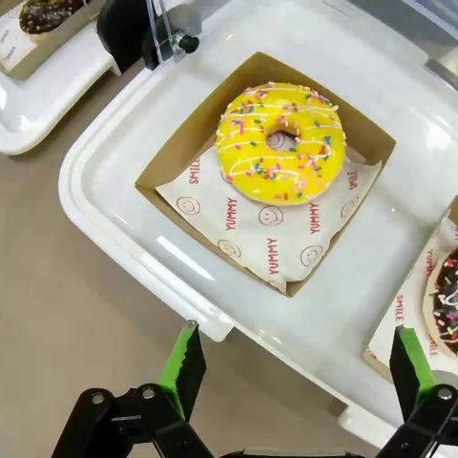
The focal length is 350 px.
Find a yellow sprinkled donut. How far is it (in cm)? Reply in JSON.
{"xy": [290, 176], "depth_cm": 22.4}
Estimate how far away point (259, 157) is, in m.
0.222
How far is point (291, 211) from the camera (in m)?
0.243
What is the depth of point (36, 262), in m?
0.233
